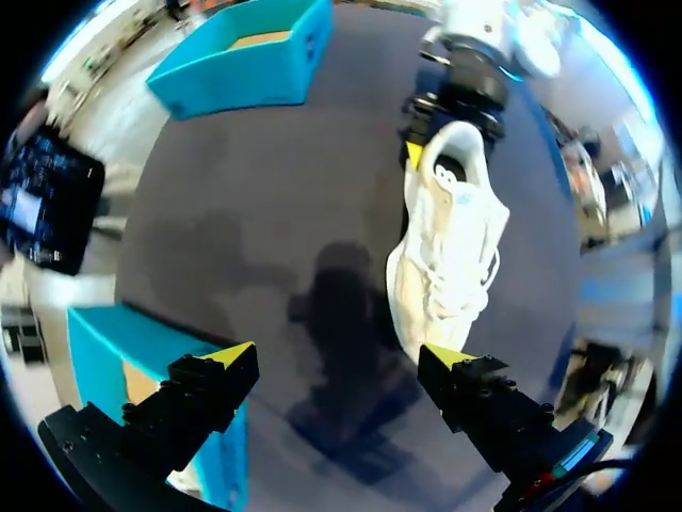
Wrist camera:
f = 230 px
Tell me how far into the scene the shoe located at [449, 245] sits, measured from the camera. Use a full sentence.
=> The shoe located at [449, 245] has a depth from the camera of 189 mm.
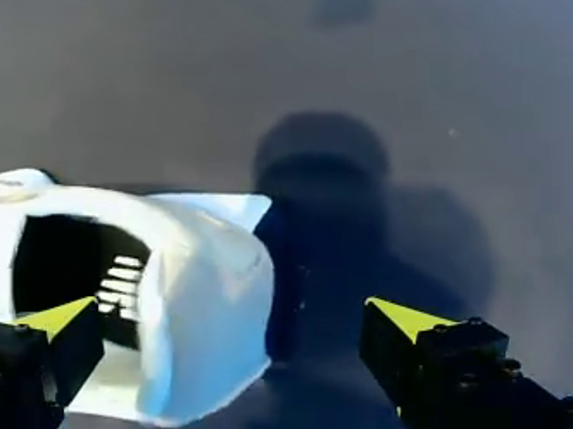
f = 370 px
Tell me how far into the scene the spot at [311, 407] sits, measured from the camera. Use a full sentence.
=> The spot at [311, 407] has a depth from the camera of 193 mm.
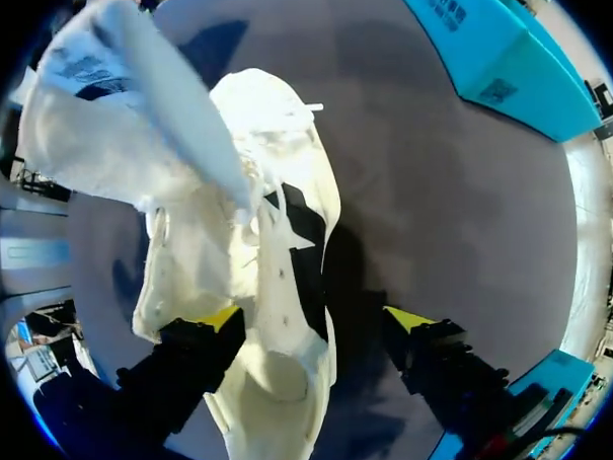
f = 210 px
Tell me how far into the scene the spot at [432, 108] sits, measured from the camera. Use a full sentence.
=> The spot at [432, 108] has a depth from the camera of 171 mm.
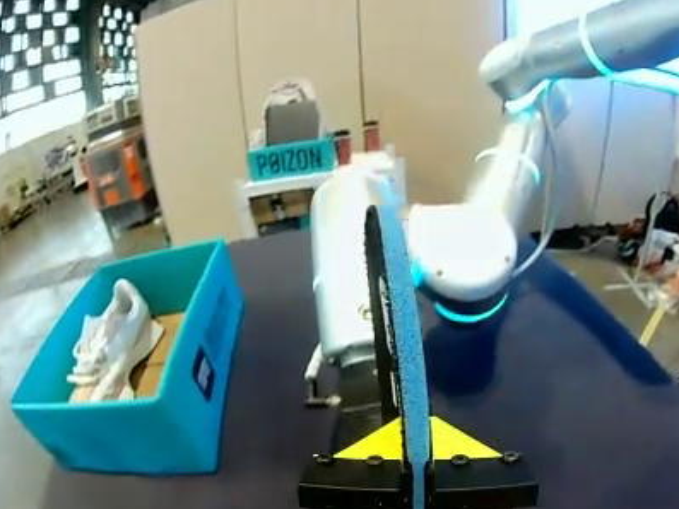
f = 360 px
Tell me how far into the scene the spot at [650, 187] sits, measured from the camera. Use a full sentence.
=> The spot at [650, 187] has a depth from the camera of 1930 mm.
